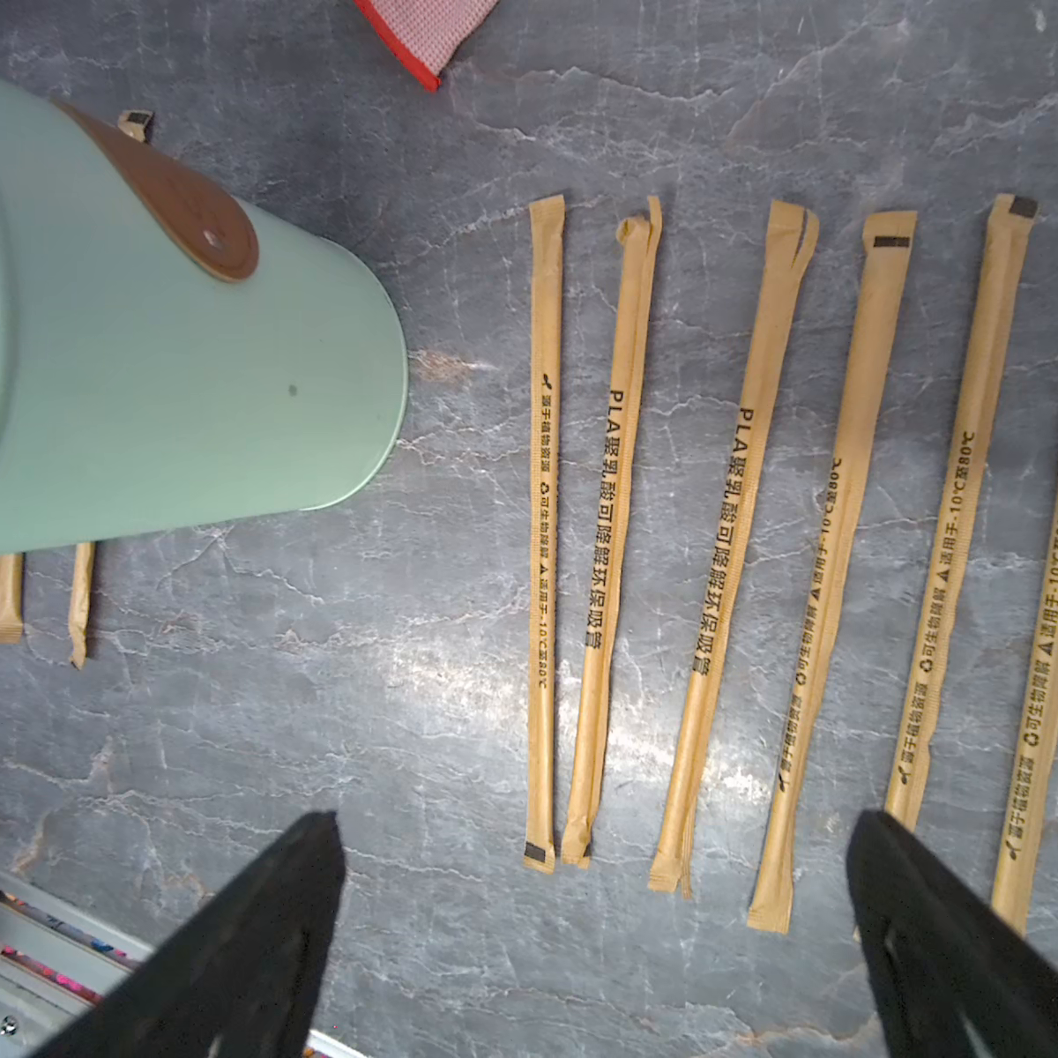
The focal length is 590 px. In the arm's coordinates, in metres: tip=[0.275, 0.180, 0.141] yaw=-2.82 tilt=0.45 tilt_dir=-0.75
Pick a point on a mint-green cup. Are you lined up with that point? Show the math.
Mint-green cup: pixel (5, 380)
Spot straight below the gripper: (670, 636)
Offset right in the image ≈ -0.108 m
Offset up in the image ≈ 0.071 m
Image right, in the arm's axes = (cos(yaw), sin(yaw)) = (cos(-2.82), sin(-2.82)) = (-0.949, -0.316)
Image up, in the arm's axes = (-sin(yaw), cos(yaw)) = (0.316, -0.949)
Move = offset right × image right + offset up × image up = -0.108 × (-0.949, -0.316) + 0.071 × (0.316, -0.949) = (0.125, -0.033) m
New position = tip + move = (0.275, 0.180) + (0.125, -0.033) = (0.400, 0.147) m
Length of the move = √(0.125² + (-0.033)²) = 0.129 m
Lined up (within 0.02 m)? 0.129 ≥ 0.02, so no
